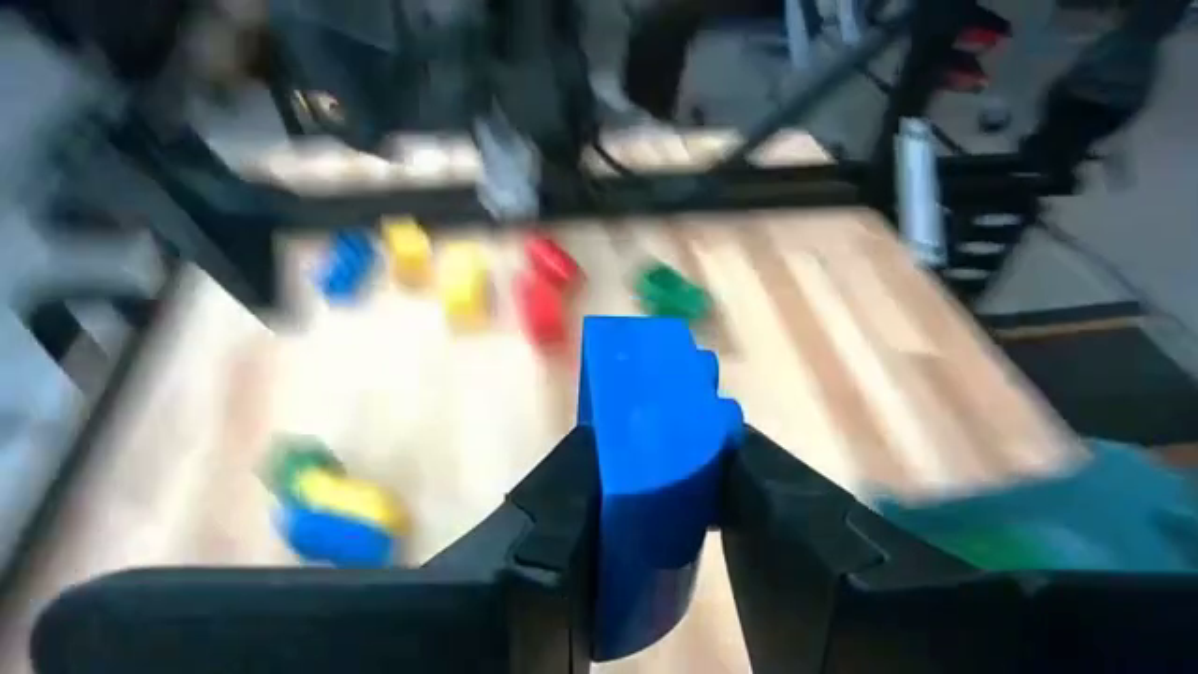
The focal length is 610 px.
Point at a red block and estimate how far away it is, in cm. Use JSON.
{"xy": [538, 296], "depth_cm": 52.2}
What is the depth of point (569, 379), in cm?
49.6
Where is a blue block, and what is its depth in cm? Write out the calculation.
Position in the image: (330, 540)
Opposite edges: (281, 527), (393, 553)
Apparent size = √((393 − 281)² + (553 − 527)²) = 115 px
Physical size ≈ 7.0 cm
Distance from the camera = focal length × physical size / apparent size = 610 × 7.0 / 115 = 37.1 cm
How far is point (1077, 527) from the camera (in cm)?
39.7
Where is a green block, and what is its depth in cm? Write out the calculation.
Position in the image: (671, 296)
Opposite edges: (638, 275), (702, 319)
Apparent size = √((702 − 638)² + (319 − 275)²) = 78 px
Physical size ≈ 7.1 cm
Distance from the camera = focal length × physical size / apparent size = 610 × 7.1 / 78 = 55.5 cm
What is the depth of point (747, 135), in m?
0.618
